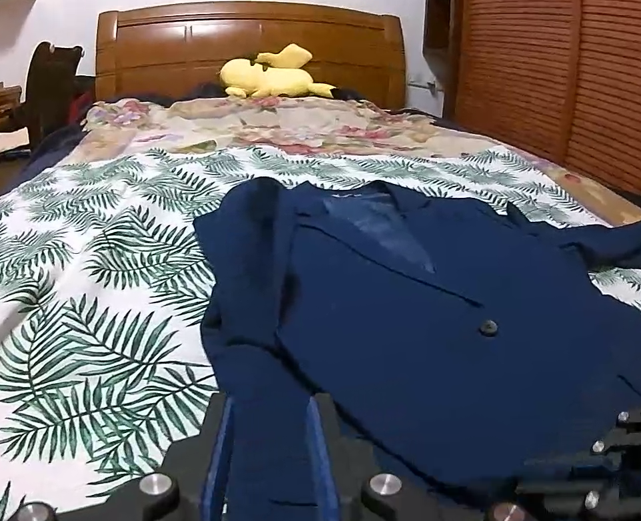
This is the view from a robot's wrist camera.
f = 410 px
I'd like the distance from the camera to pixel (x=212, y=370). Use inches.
Approx. 10.8 in.

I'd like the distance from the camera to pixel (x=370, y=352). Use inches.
Approx. 11.8 in.

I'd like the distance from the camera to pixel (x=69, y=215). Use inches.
Approx. 20.3 in.

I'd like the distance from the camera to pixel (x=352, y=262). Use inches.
Approx. 17.0 in.

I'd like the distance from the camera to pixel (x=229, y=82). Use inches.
Approx. 60.5 in.

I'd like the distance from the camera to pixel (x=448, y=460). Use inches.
Approx. 8.3 in.

